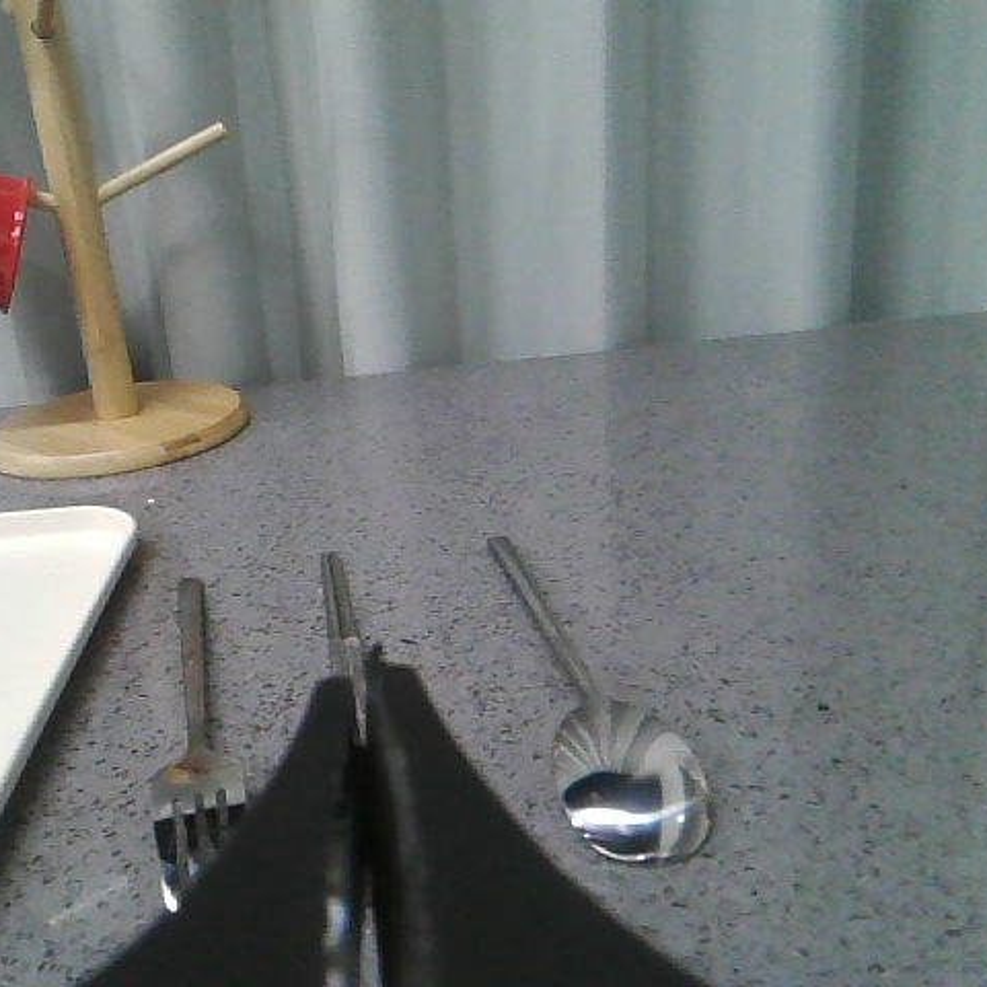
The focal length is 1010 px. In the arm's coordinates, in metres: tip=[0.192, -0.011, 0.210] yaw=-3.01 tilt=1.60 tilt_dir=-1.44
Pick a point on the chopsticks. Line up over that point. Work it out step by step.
Chopsticks: at (342, 626)
Where the gripper would land: below the picture
Offset right in the picture ≈ -0.019 m
Offset up in the picture ≈ 0.216 m
Picture right, in the arm's axes = (cos(yaw), sin(yaw)) = (cos(-3.01), sin(-3.01)) = (-0.991, -0.131)
Picture up, in the arm's axes = (-sin(yaw), cos(yaw)) = (0.131, -0.991)
Move = offset right · picture right + offset up · picture up = -0.019 · (-0.991, -0.131) + 0.216 · (0.131, -0.991) = (0.047, -0.212) m
New position = tip + move = (0.192, -0.011) + (0.047, -0.212) = (0.239, -0.223) m
Length of the move = √(0.047² + (-0.212)²) = 0.217 m
Lined up already (within 0.02 m)? 0.217 ≥ 0.02, so no
